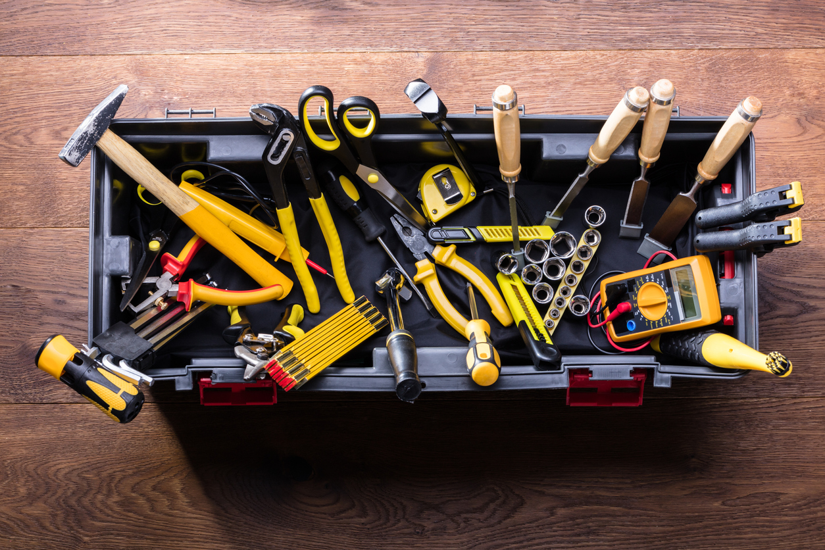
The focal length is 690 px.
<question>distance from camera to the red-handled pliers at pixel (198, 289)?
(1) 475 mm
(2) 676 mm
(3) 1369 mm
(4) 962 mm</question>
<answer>(2) 676 mm</answer>
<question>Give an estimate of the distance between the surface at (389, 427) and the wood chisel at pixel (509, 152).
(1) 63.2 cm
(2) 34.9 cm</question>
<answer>(2) 34.9 cm</answer>
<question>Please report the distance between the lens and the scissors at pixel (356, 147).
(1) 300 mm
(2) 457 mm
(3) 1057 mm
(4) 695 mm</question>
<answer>(4) 695 mm</answer>
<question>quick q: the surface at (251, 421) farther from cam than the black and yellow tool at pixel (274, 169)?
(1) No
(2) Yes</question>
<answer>(2) Yes</answer>
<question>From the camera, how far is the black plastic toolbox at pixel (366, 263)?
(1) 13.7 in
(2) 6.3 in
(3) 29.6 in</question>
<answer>(3) 29.6 in</answer>
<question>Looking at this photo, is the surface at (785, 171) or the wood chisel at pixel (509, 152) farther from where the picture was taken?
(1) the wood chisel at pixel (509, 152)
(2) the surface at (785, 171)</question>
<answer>(2) the surface at (785, 171)</answer>
